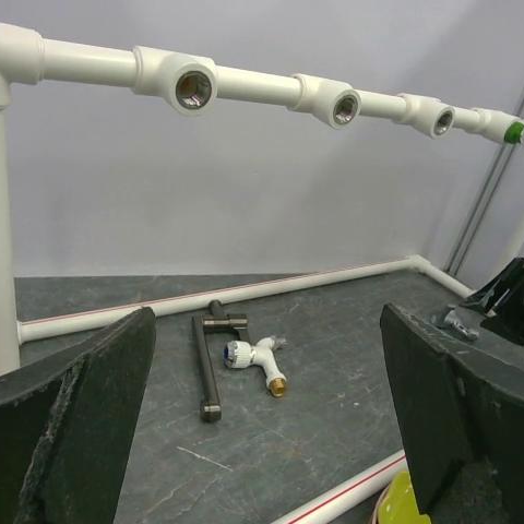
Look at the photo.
Which side of the gripper, left or right, faces away from the white tee socket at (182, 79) in the camera image? Answer in JSON.
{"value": "right"}

If a curtain were drawn across the photo starting from the right edge, would the white tee socket be hidden before the centre is? Answer in JSON.
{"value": "no"}

